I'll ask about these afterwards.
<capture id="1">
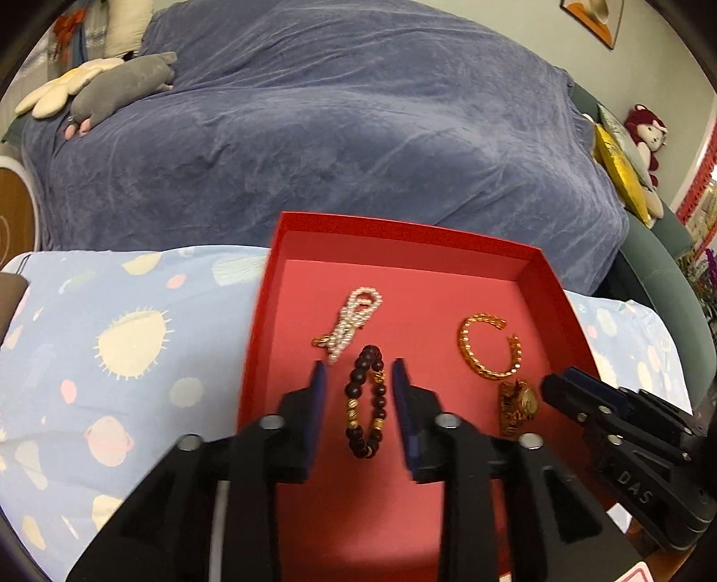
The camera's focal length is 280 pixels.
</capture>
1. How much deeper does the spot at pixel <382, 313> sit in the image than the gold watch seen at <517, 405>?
0.050 metres
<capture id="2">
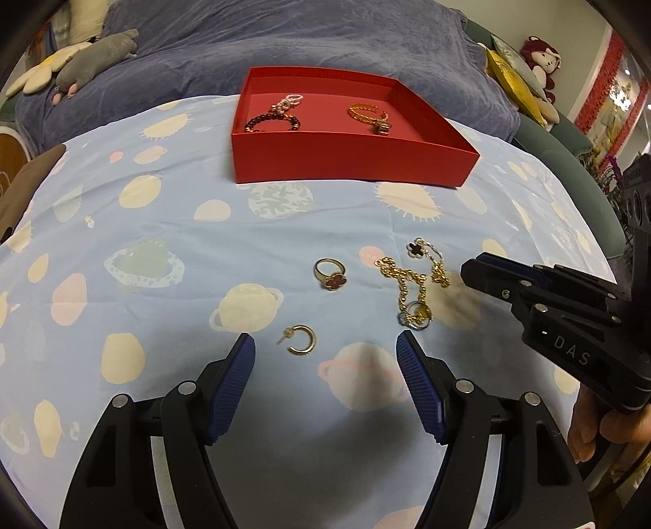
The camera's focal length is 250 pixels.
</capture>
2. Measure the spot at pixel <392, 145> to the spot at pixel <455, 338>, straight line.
0.160 metres
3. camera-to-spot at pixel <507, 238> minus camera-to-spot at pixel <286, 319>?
0.083 metres
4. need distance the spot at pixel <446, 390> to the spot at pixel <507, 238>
0.235 metres
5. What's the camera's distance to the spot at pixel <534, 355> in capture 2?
0.156 metres
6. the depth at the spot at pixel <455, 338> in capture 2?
0.153 metres
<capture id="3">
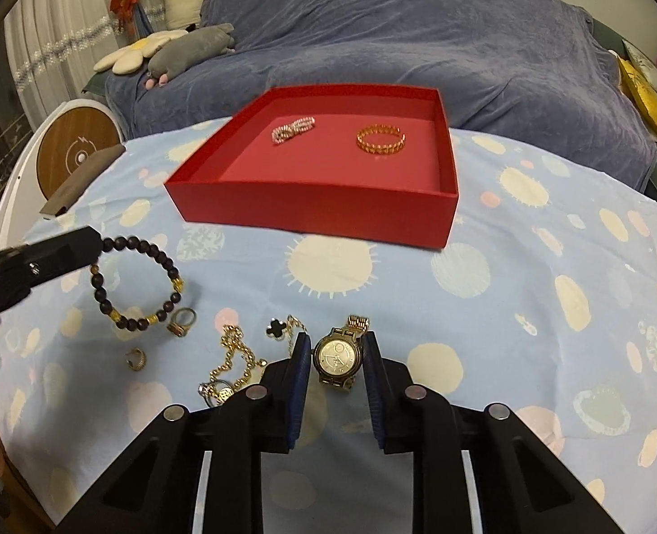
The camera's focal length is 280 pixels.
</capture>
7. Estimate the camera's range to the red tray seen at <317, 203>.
0.186 metres
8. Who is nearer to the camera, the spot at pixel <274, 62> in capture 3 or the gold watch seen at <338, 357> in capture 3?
The gold watch seen at <338, 357> in capture 3
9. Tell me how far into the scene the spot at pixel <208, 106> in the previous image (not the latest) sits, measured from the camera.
0.270 metres
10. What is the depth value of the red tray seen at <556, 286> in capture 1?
0.202 metres
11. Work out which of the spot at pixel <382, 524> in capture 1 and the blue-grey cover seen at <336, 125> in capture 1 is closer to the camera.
The spot at pixel <382, 524> in capture 1
